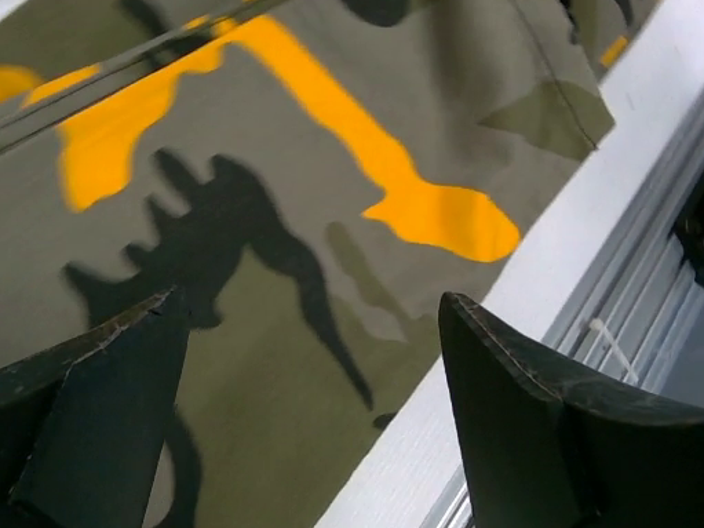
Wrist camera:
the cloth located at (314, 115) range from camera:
26 cm
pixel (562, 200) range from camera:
39 cm
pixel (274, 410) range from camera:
24 cm
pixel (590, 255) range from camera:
40 cm
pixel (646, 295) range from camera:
45 cm
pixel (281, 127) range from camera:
25 cm
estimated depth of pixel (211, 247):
23 cm
